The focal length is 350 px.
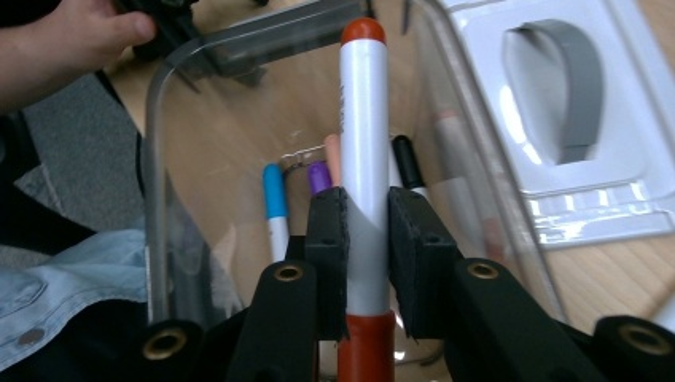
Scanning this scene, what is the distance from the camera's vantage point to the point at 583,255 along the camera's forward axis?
0.243 m

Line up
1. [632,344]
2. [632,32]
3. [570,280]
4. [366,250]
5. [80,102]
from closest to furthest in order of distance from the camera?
1. [632,344]
2. [366,250]
3. [570,280]
4. [632,32]
5. [80,102]

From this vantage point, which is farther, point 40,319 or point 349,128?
point 40,319

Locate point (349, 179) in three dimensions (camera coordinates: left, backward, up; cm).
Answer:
(-0.4, -11.2, 0.4)

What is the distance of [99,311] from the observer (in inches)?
11.74

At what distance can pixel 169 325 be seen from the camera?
0.197ft

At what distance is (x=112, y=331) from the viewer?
0.292m

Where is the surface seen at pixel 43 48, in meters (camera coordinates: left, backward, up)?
(0.246, -0.288, 0.119)

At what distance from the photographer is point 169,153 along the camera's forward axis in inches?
7.30

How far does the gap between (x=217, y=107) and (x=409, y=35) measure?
0.423ft

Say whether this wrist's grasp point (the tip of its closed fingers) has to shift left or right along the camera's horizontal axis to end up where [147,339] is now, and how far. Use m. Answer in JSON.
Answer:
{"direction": "left", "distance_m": 0.040}

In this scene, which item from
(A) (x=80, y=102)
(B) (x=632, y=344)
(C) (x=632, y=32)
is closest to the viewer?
(B) (x=632, y=344)

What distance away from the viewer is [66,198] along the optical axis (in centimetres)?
110.3

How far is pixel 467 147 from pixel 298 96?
5.16 inches

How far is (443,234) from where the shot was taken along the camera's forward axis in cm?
8.0

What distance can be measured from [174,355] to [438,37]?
6.78 inches

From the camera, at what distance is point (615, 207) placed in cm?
24.1

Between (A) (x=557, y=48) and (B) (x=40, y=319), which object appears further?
(B) (x=40, y=319)

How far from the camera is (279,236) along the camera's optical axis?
0.265 meters

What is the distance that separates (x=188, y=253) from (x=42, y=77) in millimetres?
256

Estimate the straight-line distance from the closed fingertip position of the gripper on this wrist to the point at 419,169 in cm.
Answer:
16.7

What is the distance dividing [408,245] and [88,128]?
141.1 centimetres

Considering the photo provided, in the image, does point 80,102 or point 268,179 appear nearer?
point 268,179

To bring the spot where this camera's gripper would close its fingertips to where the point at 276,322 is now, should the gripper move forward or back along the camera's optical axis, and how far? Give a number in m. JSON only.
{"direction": "back", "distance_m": 0.055}

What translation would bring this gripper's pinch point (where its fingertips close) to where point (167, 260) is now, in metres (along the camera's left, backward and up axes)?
(0.088, -0.048, -0.026)

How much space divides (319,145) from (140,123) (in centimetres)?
18.7

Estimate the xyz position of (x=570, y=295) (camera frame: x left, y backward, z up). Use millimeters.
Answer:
(-162, -238, -72)
